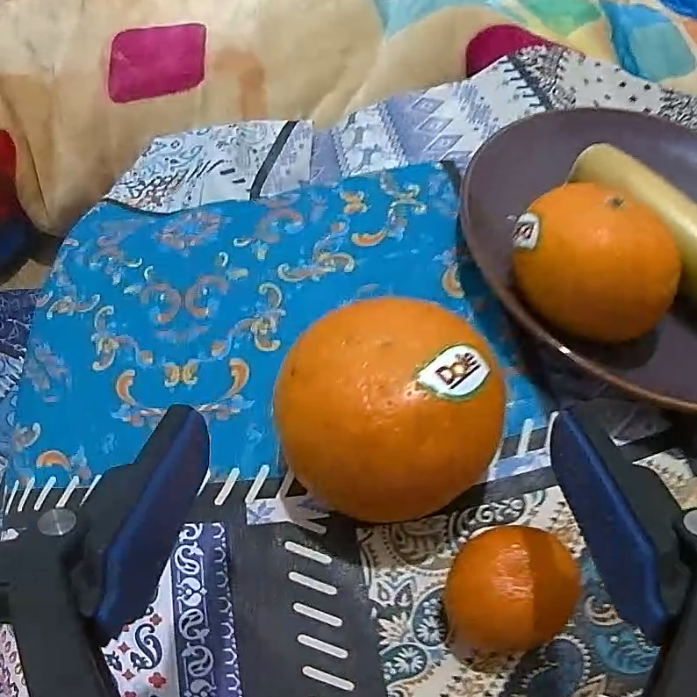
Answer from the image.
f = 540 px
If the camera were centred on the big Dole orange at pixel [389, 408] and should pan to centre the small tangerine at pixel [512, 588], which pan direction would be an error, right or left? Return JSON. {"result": "left"}
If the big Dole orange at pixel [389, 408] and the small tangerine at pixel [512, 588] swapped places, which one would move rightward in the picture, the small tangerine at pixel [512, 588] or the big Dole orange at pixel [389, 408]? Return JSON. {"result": "the big Dole orange"}
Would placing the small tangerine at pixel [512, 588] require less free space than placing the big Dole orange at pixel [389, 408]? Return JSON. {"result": "yes"}
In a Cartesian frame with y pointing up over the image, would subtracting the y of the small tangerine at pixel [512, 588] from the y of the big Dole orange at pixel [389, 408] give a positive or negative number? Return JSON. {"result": "positive"}
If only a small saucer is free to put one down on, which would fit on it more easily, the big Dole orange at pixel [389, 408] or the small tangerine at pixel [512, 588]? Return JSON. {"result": "the small tangerine"}
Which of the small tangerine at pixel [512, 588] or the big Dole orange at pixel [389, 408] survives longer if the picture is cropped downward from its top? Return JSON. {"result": "the small tangerine"}
